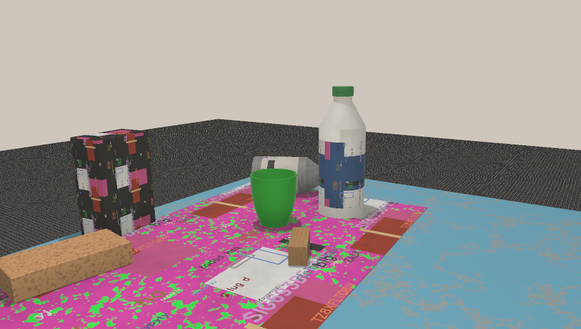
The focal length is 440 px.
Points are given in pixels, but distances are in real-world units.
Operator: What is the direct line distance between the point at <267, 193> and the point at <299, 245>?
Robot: 11 centimeters.
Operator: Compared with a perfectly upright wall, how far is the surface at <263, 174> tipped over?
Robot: 1°.
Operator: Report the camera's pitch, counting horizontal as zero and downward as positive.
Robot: 13°.
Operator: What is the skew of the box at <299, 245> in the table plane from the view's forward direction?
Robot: 5°.
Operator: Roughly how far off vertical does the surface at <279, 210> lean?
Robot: 12°.
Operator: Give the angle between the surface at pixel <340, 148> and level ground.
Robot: 90°.
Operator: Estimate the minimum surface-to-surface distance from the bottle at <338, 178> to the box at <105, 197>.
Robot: 23 centimeters.
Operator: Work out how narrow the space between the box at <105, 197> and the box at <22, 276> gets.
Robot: 2 centimeters.
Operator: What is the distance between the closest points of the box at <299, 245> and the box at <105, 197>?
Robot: 21 centimeters.
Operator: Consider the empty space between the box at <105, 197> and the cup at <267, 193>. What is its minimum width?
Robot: 14 centimeters.
